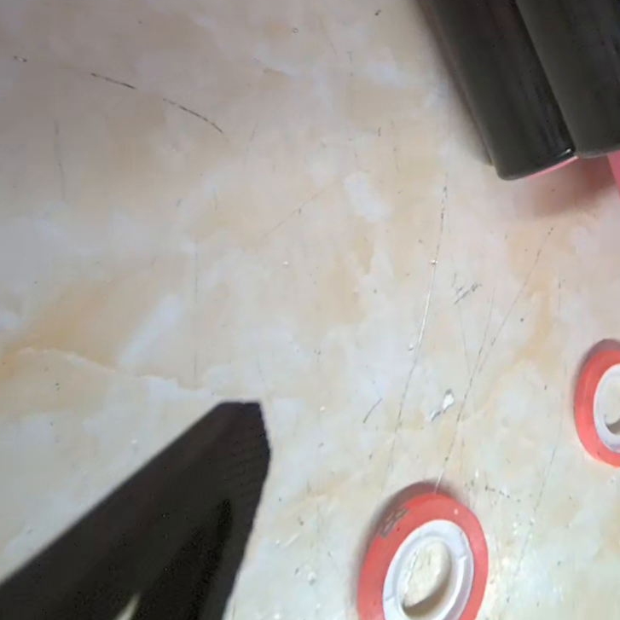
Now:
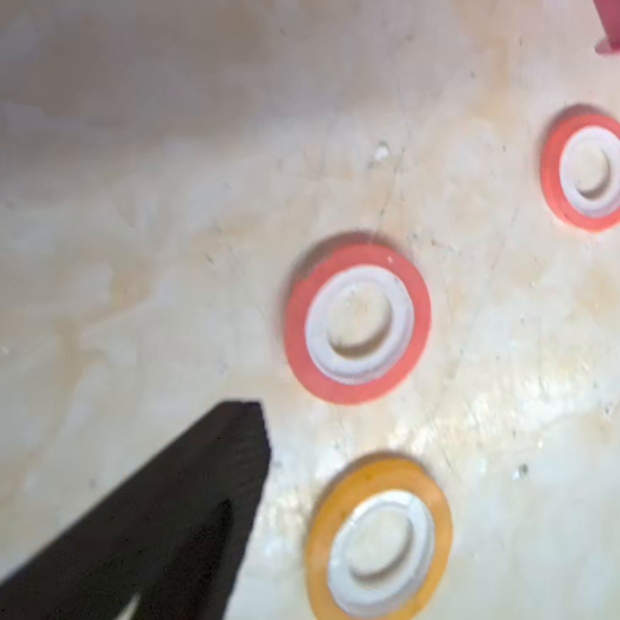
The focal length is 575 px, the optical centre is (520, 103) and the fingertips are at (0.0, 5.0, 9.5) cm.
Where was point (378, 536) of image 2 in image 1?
out of view
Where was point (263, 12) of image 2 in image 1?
[361, 274]
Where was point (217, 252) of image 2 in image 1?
[307, 514]
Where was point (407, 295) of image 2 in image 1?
[467, 547]
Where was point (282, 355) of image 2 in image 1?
out of view
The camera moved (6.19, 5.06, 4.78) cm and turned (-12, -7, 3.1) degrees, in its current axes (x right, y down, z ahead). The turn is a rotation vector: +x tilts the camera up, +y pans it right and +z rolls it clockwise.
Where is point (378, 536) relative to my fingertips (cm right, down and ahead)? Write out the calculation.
Match in image 1: out of view, so can't triangulate
Depth by eye ≈ 22.0 cm
Right of the camera ≈ -5.5 cm
Down from the camera ≈ 15.6 cm
From the fingertips = (right, down, depth) - fingertips = (-5.5, 15.6, 22.0) - (0.0, 5.0, 9.5) = (-5.5, 10.6, 12.5) cm
If I closed now, would that point be between the fingertips? no
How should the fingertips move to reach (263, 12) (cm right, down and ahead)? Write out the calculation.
Match in image 1: (361, 274)
Lens distortion: small
With the camera's turn undone = (361, 274) rotated by (12, 7, -3.1) degrees = (445, 152)
Shift in x = 445 - 263 = 182 px
Pixels from centre = 445 - 520 = -75 px
Depth = (focal length · move right - pixels from centre · move ahead) / shift = (575 · 6.19 - (-75) · 4.78) / 182 = (3559.25 - (-358.5)) / 182 = 3917.75 / 182 = 21.5 cm
Right of the camera ≈ -9.6 cm
Down from the camera ≈ -3.2 cm
From the fingertips = (right, down, depth) - fingertips = (-9.6, -3.2, 21.5) - (0.0, 5.0, 9.5) = (-9.6, -8.2, 12.0) cm
If I closed now, would that point be between the fingertips? no
